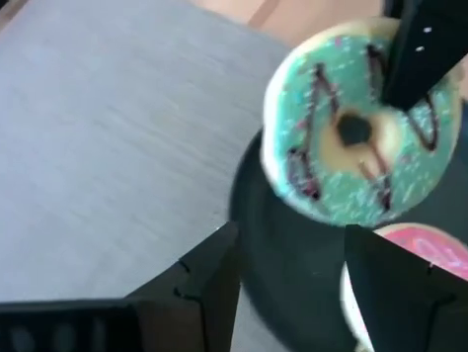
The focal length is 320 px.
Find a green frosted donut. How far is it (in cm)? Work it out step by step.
Location: (360, 125)
Edges: (286, 59), (428, 194)
Apparent size = √((428 − 286)² + (194 − 59)²) = 196 px
Real size ≈ 7.5 cm
Distance = focal length × real size / apparent size = 320 × 7.5 / 196 = 12.2 cm
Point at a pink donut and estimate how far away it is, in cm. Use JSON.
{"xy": [432, 251], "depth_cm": 17.0}
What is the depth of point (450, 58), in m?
0.103
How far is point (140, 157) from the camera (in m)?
0.251
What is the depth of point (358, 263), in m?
0.094
